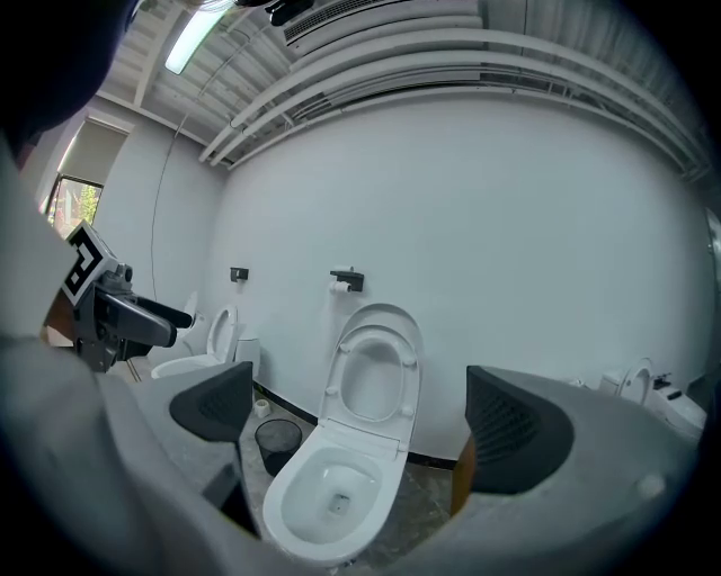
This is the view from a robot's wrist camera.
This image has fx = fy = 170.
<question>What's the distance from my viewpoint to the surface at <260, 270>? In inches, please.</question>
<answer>52.5in.</answer>
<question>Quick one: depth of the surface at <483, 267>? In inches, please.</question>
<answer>I'd say 28.0in.</answer>
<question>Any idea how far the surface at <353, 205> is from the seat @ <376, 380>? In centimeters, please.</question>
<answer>About 97.5cm apart.</answer>
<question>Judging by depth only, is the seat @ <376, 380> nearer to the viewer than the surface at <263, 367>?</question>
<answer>yes</answer>
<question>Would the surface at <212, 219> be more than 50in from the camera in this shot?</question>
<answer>yes</answer>
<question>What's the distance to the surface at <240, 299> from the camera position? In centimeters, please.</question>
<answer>144.4cm from the camera.</answer>
